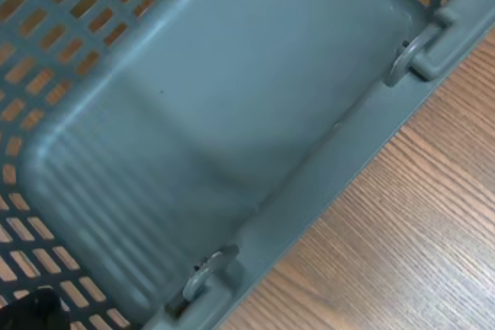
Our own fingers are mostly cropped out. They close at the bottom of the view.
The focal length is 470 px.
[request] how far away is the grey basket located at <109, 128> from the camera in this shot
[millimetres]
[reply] 441 mm
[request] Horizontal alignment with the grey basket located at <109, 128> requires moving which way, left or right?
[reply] Left
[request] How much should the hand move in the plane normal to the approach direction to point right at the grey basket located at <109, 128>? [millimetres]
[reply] Left 179 mm, down 102 mm
